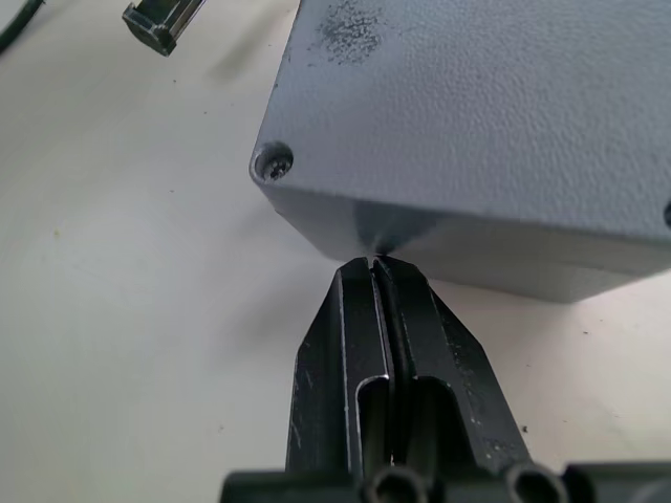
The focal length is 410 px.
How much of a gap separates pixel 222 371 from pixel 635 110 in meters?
0.12

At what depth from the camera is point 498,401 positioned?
60 millimetres

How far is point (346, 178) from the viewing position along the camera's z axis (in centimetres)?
6.9

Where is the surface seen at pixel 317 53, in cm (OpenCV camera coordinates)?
(-0.4, -3.7, 7.7)

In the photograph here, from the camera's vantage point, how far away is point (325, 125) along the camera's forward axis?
7.2cm

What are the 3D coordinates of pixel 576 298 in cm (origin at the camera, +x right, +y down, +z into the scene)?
(5.9, 1.2, 10.0)

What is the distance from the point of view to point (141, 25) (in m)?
0.12

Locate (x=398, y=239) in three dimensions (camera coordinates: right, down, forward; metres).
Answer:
(0.012, -0.002, 0.081)

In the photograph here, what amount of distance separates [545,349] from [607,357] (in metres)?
0.01

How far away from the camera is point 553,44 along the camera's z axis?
68mm

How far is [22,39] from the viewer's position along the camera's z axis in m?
0.21

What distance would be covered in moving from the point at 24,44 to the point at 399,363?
25.0cm

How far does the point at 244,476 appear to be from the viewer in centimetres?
5.1

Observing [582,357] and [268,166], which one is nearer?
[268,166]

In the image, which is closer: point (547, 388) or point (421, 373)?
point (421, 373)

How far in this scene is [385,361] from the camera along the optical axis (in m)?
0.06

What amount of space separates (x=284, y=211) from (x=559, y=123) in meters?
0.05

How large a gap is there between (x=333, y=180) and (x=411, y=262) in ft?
0.12

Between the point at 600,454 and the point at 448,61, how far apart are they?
100 mm

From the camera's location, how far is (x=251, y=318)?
0.417 feet

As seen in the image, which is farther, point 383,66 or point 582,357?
point 582,357
